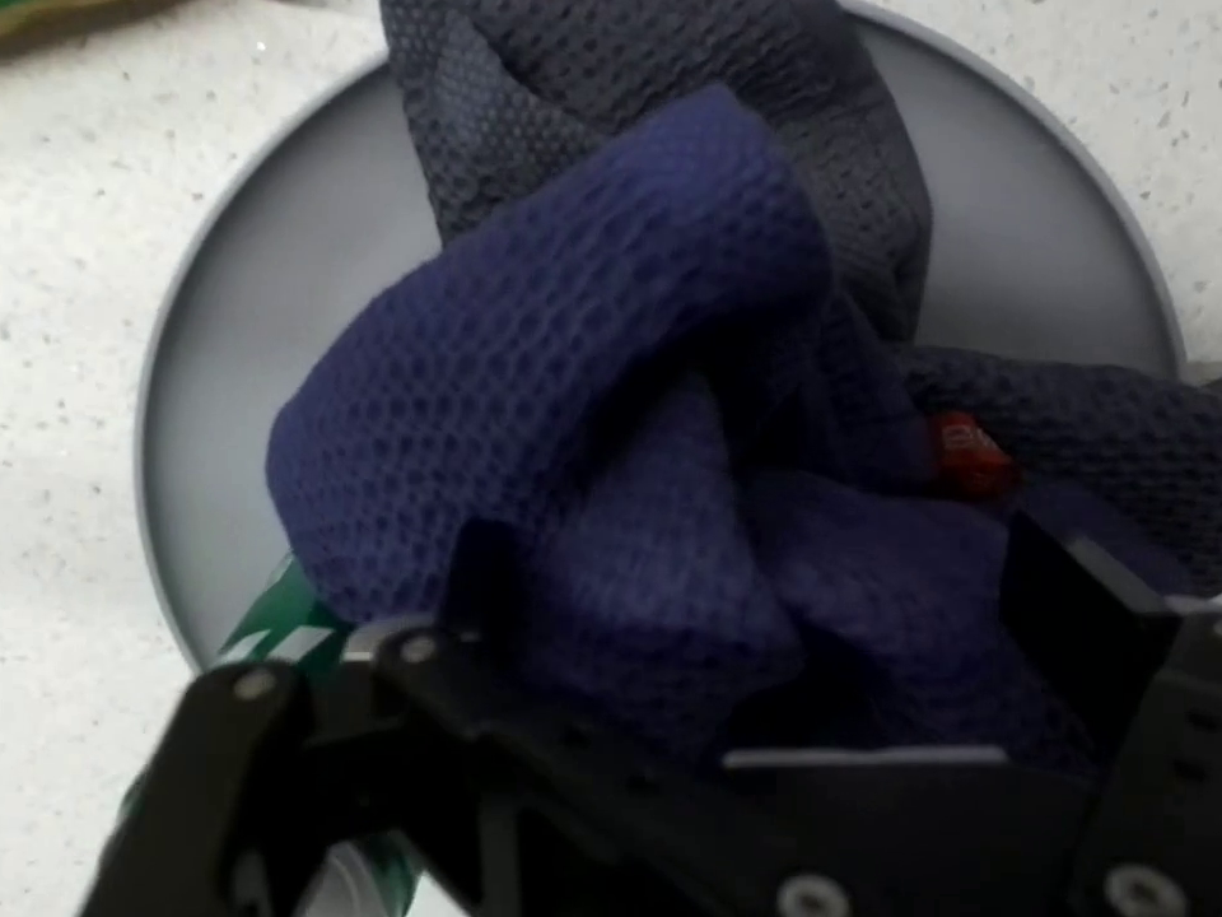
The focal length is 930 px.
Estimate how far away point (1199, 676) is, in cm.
9.9
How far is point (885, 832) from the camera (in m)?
0.084
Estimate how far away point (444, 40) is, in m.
0.182
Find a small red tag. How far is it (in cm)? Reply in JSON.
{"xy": [971, 455], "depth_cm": 20.5}
